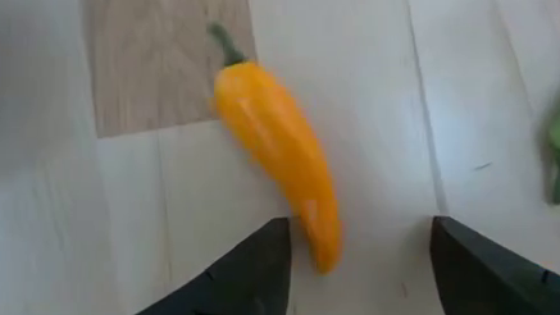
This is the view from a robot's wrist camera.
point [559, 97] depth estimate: 11 centimetres
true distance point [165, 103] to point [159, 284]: 5 centimetres
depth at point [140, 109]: 11 centimetres
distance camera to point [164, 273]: 11 centimetres
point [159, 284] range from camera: 11 centimetres
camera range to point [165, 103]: 11 centimetres
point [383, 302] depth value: 11 centimetres
